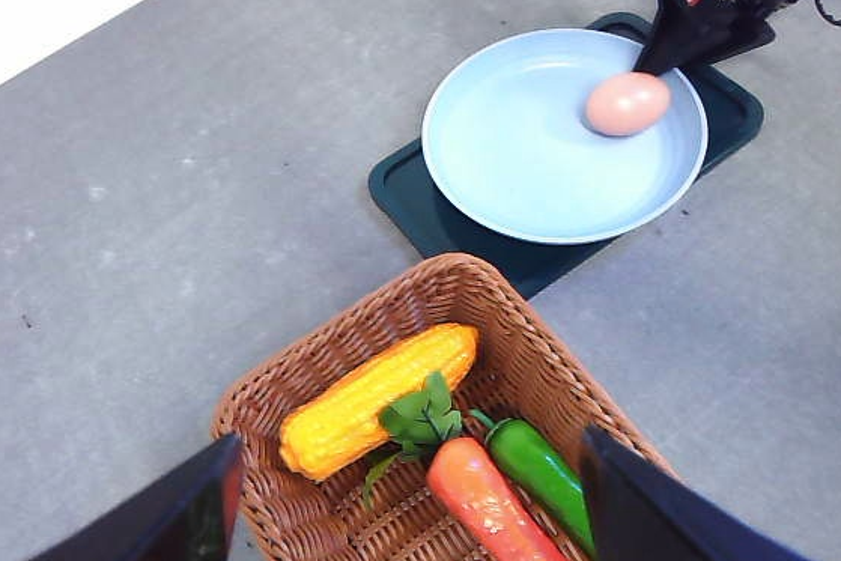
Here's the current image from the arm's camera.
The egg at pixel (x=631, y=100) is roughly six centimetres across.
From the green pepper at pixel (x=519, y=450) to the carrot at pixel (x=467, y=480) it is three centimetres.
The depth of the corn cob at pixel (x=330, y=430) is thirty-nine centimetres.
